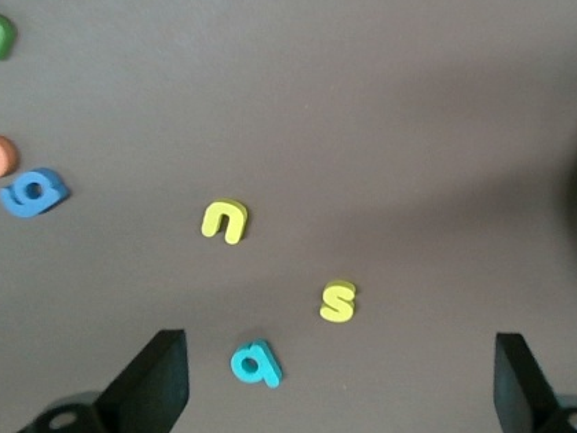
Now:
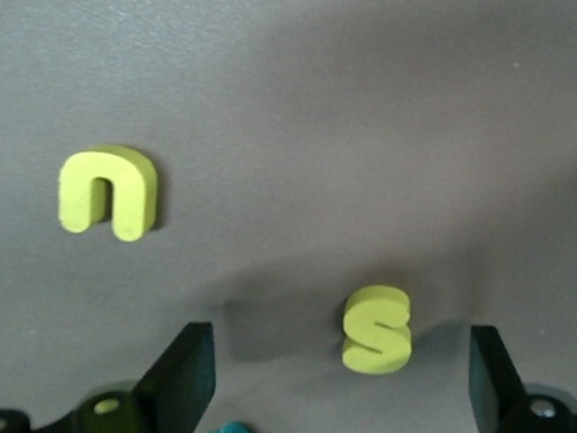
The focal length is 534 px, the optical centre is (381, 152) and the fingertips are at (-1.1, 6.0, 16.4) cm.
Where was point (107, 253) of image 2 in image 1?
[219, 247]
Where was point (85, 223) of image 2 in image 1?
[213, 233]
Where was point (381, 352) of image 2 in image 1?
[338, 311]
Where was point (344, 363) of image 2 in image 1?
[320, 314]
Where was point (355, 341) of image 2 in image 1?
[327, 304]
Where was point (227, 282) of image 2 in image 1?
[270, 267]
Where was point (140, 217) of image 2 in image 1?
[238, 234]
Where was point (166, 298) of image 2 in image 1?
[241, 272]
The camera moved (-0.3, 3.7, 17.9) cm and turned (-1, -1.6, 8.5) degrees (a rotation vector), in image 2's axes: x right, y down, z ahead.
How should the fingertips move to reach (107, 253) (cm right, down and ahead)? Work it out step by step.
Same point in image 1: (219, 247)
Lens distortion: small
With the camera's turn undone = (219, 247) rotated by (1, 1.6, -8.5) degrees = (251, 258)
Disparity in x = 251 - 107 = 144 px
Pixels from centre = 251 - 381 = -130 px
Depth = (focal length * move right - pixels from centre * move ahead) / disparity = (534 * (-0.3) - (-130) * 17.9) / 144 = (-160.2 - (-2327)) / 144 = 2166.8 / 144 = 15.0 cm
Right of the camera = (x - centre x) * depth / focal length = (107 - 381) * 15.0 / 534 = -7.7 cm
Down from the camera = (y - centre y) * depth / focal length = (253 - 152) * 15.0 / 534 = 2.8 cm
From the fingertips = (right, down, depth) - fingertips = (-7.7, 2.8, 15.0) - (-1.1, 6.0, 16.4) = (-6.6, -3.2, -1.4) cm
Between the fingers? no
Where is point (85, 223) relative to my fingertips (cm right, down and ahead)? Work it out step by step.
Same point in image 1: (213, 233)
Lens distortion: small
With the camera's turn undone = (213, 233) rotated by (1, 1.6, -8.5) degrees = (243, 245)
Disparity in x = 243 - 85 = 158 px
Pixels from centre = 243 - 381 = -138 px
Depth = (focal length * move right - pixels from centre * move ahead) / disparity = (534 * (-0.3) - (-138) * 17.9) / 158 = (-160.2 - (-2470.2)) / 158 = 2310 / 158 = 14.6 cm
Right of the camera = (x - centre x) * depth / focal length = (85 - 381) * 14.6 / 534 = -8.1 cm
Down from the camera = (y - centre y) * depth / focal length = (223 - 152) * 14.6 / 534 = 1.9 cm
From the fingertips = (right, down, depth) - fingertips = (-8.1, 1.9, 14.6) - (-1.1, 6.0, 16.4) = (-7.0, -4.1, -1.8) cm
Between the fingers? no
